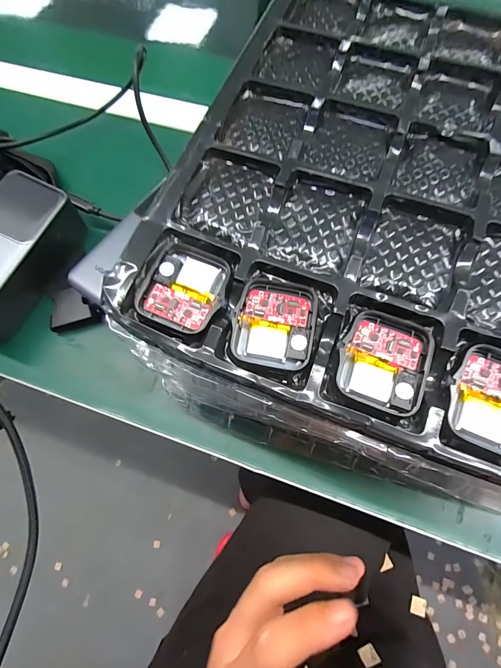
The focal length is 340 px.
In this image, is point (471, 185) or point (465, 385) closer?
point (465, 385)

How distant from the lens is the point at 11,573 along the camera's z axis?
0.794m

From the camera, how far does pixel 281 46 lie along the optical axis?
0.749 feet

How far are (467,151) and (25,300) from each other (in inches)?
13.09

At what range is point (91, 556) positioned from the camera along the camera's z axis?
81.3cm

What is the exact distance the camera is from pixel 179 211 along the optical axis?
18.6cm

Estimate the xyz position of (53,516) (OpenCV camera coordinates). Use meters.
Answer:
(-0.466, 0.433, 0.806)

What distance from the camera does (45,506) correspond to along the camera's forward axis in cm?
79.8

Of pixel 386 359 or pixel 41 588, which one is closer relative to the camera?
pixel 386 359

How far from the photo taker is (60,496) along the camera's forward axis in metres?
0.814

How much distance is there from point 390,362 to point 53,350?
0.870ft

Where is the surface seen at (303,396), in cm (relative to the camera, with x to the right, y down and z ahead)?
(2.3, 2.7, 14.5)

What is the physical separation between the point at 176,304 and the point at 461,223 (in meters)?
0.149

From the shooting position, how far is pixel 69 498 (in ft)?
2.708

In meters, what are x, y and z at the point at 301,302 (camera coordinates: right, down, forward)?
(0.025, -0.015, 0.164)

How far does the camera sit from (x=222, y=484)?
895 millimetres

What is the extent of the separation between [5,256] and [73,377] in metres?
0.104

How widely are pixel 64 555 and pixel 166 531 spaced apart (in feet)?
0.769

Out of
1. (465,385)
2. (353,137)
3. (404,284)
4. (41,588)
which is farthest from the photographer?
(41,588)

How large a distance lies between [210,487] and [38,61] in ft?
3.980

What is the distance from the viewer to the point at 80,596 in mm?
788

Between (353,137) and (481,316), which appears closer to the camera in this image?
(481,316)

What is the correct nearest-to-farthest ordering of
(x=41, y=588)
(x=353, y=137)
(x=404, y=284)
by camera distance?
(x=404, y=284) < (x=353, y=137) < (x=41, y=588)
